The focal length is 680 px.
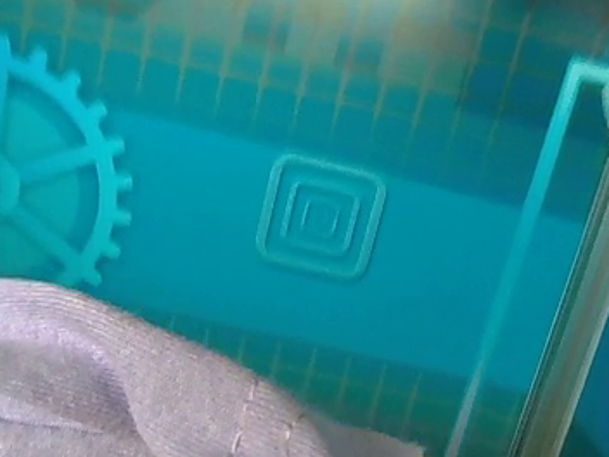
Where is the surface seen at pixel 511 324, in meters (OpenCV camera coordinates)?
(0.212, 0.098, 0.687)

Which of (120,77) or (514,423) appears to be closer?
(120,77)

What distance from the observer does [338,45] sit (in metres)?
0.63

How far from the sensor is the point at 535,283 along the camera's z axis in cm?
67.5

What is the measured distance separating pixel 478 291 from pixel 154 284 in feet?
1.07

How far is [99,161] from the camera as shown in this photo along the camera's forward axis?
0.66 m

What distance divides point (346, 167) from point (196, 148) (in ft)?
0.48

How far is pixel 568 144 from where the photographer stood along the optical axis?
2.101 ft

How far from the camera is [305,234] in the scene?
26.47 inches

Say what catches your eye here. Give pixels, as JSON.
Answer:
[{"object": "t-shirt", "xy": [35, 405]}]

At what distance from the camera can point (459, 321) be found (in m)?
0.69

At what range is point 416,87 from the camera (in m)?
0.63

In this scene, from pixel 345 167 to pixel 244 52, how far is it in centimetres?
14.3

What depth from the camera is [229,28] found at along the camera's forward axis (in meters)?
0.62

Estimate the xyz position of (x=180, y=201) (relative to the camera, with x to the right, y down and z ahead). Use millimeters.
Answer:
(-120, -26, 668)
